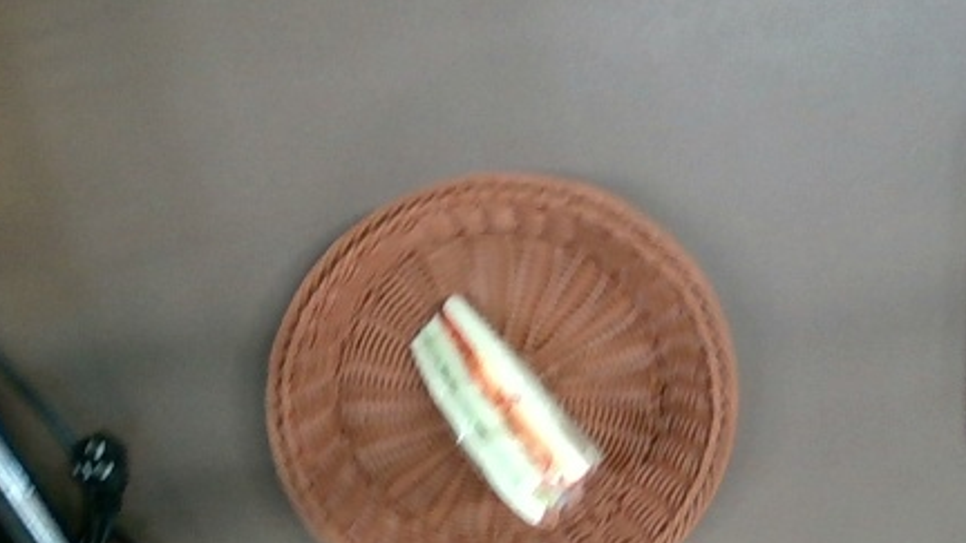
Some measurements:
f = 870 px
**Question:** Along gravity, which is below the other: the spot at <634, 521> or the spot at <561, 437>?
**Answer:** The spot at <634, 521>.

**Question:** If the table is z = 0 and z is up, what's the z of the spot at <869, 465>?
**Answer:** 0.000 metres.

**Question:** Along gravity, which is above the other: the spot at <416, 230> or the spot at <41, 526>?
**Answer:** The spot at <41, 526>.

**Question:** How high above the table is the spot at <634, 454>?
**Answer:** 0.015 metres.

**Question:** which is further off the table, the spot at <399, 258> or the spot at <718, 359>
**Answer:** The spot at <718, 359>.

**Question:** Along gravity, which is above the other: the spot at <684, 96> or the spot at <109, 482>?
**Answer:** The spot at <109, 482>.

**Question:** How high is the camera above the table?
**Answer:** 0.571 metres.

